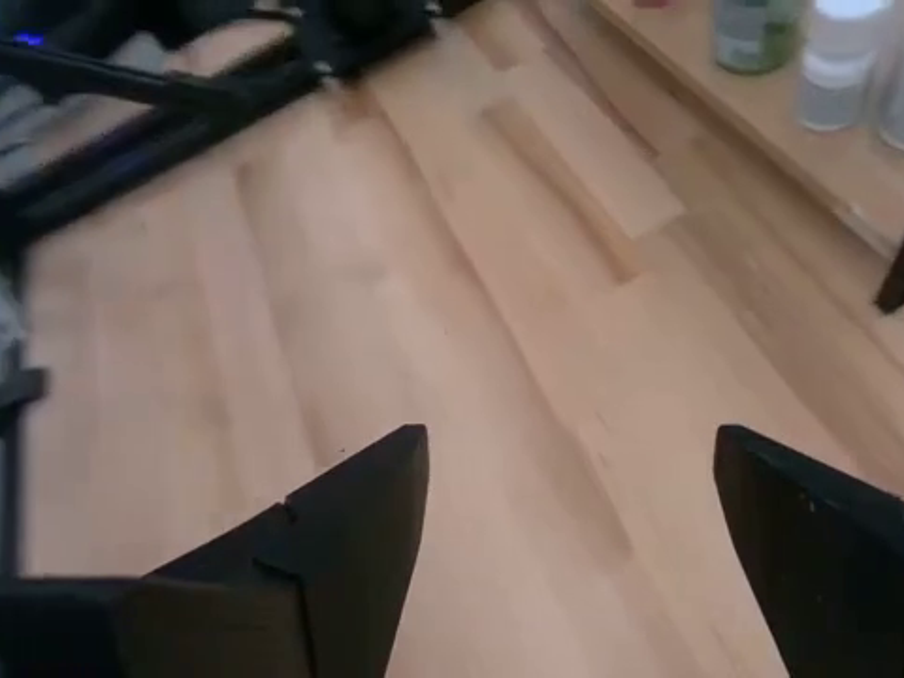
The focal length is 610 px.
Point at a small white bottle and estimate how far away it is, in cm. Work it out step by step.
Location: (833, 44)
Endpoints: (802, 55), (872, 70)
Apparent size = sqrt((872 - 802)^2 + (70 - 55)^2) = 72 px
True size ≈ 3.4 cm
Depth = focal length * true size / apparent size = 610 * 3.4 / 72 = 28.8 cm
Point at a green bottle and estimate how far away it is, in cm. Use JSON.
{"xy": [741, 46], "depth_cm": 35.1}
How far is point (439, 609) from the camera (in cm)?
30.2
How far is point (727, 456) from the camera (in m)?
0.102
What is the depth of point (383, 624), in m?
0.083
